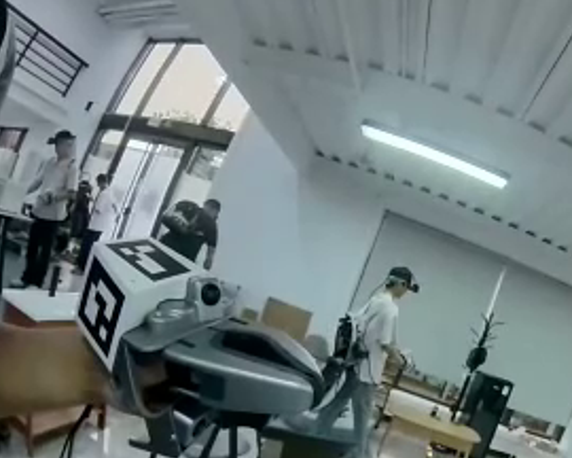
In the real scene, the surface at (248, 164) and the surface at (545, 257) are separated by 418 cm, point to point.
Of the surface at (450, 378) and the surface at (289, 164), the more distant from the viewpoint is the surface at (289, 164).
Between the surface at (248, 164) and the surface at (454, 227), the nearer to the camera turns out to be the surface at (454, 227).
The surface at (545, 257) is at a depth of 317 cm.
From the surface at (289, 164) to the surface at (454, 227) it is 235 cm.
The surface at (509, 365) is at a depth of 309 cm.
